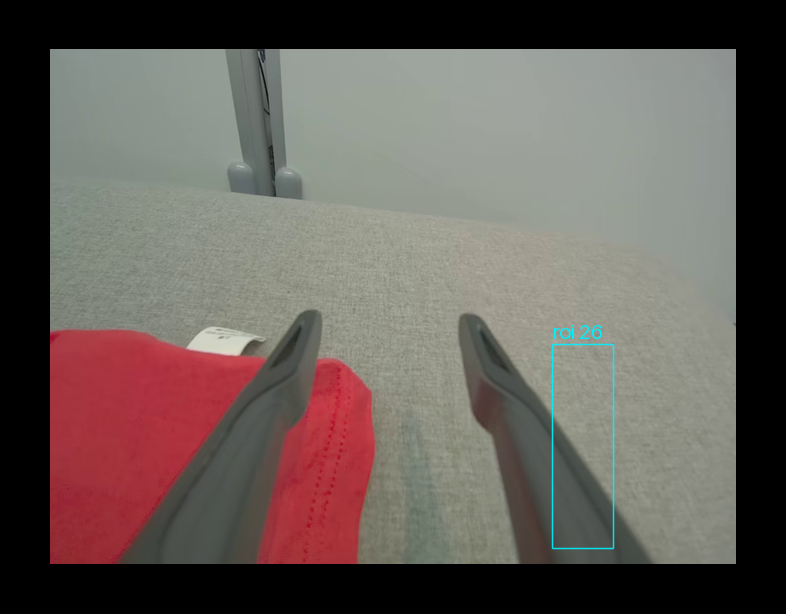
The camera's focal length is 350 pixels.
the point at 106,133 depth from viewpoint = 47.0 centimetres
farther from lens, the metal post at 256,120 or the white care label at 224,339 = the metal post
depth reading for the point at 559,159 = 48.9 centimetres
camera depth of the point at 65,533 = 9.8 centimetres
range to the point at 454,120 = 45.7 centimetres
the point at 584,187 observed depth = 51.8 centimetres
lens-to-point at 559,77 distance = 41.6 centimetres
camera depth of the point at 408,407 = 15.0 centimetres
